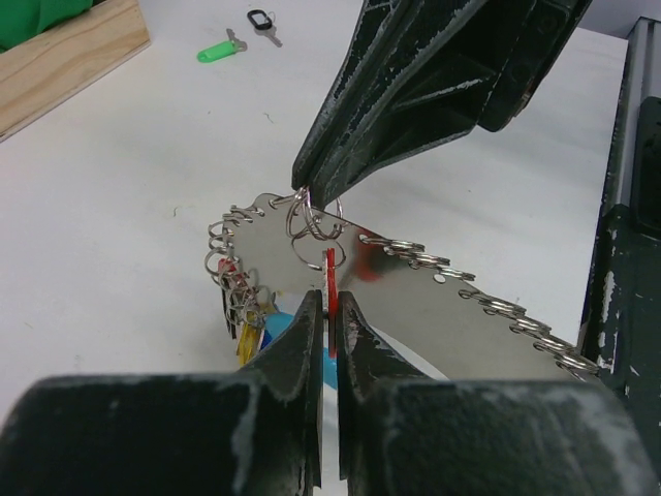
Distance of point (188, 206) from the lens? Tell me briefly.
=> Maybe 32.2 centimeters.
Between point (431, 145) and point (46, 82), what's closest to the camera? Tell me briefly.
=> Point (431, 145) is closest.
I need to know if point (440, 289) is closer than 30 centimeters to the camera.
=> Yes
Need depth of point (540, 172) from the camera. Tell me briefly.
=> The camera is 36.6 centimeters from point (540, 172).
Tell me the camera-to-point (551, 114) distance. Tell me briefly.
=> 41.7 centimeters from the camera.
